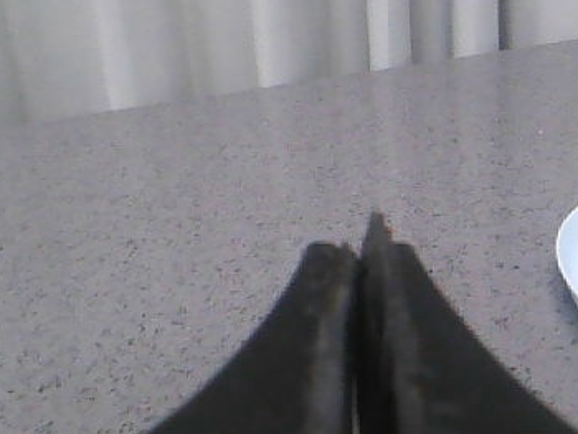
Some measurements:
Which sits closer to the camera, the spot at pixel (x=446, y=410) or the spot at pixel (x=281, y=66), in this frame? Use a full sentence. Comparing how far the spot at pixel (x=446, y=410) and the spot at pixel (x=281, y=66) are from the camera, the nearer is the spot at pixel (x=446, y=410).
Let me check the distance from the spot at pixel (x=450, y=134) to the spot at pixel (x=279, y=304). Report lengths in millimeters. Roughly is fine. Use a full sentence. The direct distance between the spot at pixel (x=450, y=134) and the spot at pixel (x=279, y=304) works out to 519 millimetres.
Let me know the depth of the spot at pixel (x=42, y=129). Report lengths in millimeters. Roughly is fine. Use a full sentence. The range from the camera to the spot at pixel (x=42, y=129) is 706 millimetres.
